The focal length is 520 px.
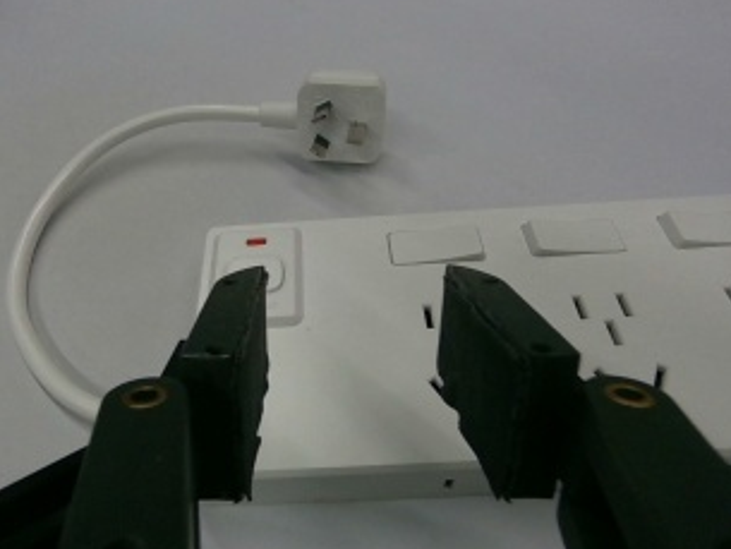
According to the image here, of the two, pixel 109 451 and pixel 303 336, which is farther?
pixel 303 336

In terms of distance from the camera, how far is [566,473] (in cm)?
7.3

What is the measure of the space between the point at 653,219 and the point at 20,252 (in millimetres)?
231

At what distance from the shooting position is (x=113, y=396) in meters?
0.066

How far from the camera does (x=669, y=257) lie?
171 millimetres

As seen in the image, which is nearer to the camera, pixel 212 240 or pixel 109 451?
pixel 109 451

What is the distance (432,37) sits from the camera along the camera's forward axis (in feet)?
0.992

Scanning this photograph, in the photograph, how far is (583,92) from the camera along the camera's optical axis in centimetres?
26.9

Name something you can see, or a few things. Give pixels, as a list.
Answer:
- rocker switch (276, 272)

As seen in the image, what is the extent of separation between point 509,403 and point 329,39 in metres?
0.278

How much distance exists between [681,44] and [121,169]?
0.299 meters

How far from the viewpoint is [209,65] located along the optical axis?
28.5 cm

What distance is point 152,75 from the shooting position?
28.0 centimetres

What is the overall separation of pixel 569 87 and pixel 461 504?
215 mm

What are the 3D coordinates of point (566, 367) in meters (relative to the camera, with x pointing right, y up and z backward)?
(0.027, -0.013, -0.073)

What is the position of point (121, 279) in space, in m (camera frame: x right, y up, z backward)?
(-0.095, -0.002, -0.194)

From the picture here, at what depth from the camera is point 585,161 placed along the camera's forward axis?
0.238 metres

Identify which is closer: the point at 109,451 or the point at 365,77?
the point at 109,451
